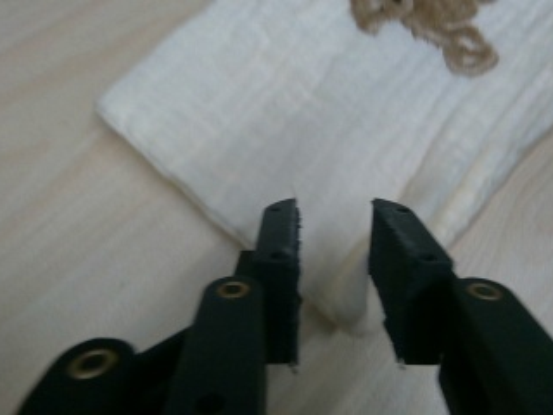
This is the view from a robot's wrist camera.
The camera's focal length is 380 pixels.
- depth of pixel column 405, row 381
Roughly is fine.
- Looks like 12 centimeters.
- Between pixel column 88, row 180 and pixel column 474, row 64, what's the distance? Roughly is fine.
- About 17 centimeters apart.
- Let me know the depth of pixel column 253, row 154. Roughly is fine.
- Roughly 15 centimeters from the viewpoint.
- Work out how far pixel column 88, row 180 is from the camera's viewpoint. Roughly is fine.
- Maybe 15 centimeters.
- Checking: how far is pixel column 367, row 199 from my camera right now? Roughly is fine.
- It's 14 centimeters away.
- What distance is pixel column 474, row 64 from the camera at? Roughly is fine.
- The camera is 17 centimeters from pixel column 474, row 64.
